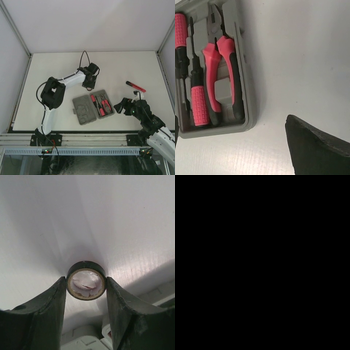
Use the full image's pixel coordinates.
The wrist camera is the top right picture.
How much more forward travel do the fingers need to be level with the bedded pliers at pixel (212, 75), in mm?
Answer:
Roughly 102 millimetres.
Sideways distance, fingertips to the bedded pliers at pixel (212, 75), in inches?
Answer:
My estimate is 1.0 inches left.
